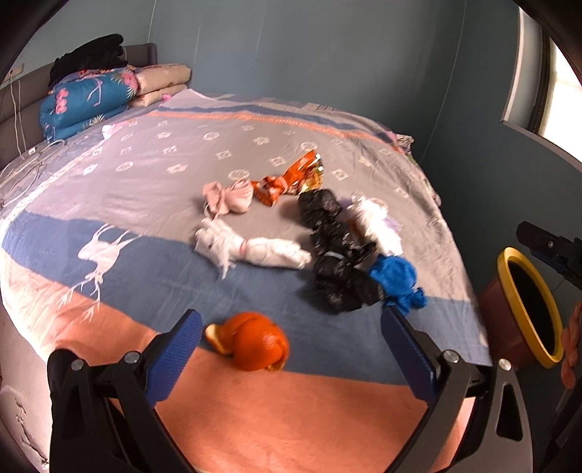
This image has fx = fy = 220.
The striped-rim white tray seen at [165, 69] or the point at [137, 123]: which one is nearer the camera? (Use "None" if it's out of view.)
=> None
If I'm looking through this camera, how far away is the point at [323, 62] (centimetres)? Leave out the unit.
=> 120.9
Where in the image do you see the patterned bed cover, and how far from the camera (in centimetres)? (Use "None" if it's out of view.)
=> [153, 233], 27.9 cm
